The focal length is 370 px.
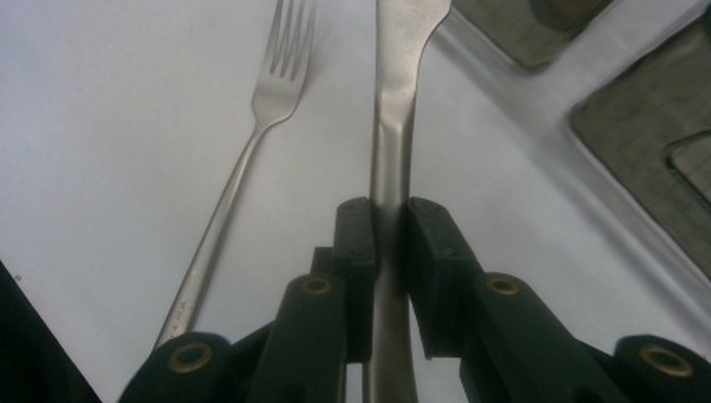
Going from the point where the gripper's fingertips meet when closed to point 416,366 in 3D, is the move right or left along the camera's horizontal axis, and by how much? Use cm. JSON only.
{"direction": "right", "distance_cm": 2.0}

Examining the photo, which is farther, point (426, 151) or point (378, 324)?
point (426, 151)

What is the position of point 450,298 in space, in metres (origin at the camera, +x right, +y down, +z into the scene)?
(0.018, 0.018, 0.070)

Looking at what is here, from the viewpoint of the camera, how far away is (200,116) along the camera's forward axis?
0.187 metres

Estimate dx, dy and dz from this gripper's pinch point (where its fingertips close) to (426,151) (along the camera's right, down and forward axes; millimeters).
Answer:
(27, -32, 71)

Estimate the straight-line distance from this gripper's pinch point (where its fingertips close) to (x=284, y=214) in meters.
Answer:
0.079

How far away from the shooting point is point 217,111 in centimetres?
18.8

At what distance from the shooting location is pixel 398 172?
8.6cm

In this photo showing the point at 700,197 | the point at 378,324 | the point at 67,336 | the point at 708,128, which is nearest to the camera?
the point at 378,324

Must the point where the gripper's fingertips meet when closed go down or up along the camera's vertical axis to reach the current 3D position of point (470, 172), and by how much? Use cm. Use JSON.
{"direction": "up", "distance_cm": 2.1}

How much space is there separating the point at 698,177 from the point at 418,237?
0.440ft

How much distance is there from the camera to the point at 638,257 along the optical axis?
173 millimetres

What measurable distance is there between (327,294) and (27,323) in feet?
0.623

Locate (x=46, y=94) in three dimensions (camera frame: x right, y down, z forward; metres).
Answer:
(-0.162, -0.056, 0.190)

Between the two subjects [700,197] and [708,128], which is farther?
[700,197]

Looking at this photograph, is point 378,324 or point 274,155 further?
point 274,155

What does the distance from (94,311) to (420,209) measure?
0.172 m

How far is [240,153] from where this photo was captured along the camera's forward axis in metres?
0.183

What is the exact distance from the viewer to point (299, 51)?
0.632ft

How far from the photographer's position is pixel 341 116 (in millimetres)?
187

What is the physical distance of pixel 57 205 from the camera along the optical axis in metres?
0.181

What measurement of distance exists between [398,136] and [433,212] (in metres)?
0.020

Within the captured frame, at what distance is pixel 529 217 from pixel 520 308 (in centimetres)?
13.0

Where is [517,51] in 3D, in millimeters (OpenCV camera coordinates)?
(81, -75, 180)

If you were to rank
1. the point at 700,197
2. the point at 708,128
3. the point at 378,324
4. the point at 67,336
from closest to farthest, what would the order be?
the point at 378,324 < the point at 708,128 < the point at 700,197 < the point at 67,336

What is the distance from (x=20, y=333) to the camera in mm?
172

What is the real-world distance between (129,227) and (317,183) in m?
0.095
